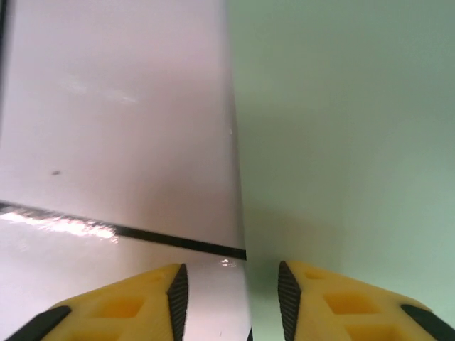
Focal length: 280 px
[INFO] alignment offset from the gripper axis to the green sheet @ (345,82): right: 3.8 cm, up: 5.8 cm
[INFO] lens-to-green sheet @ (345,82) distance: 9.4 cm
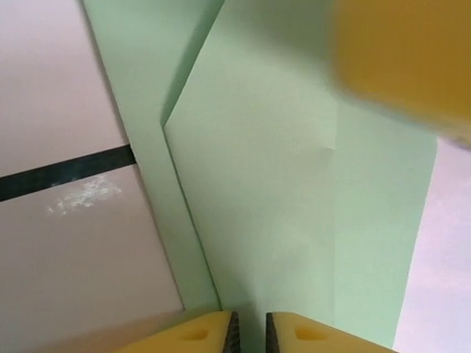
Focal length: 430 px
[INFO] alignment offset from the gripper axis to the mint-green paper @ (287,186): right: 0.9 cm, up: 2.2 cm
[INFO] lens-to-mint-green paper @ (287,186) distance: 10.6 cm
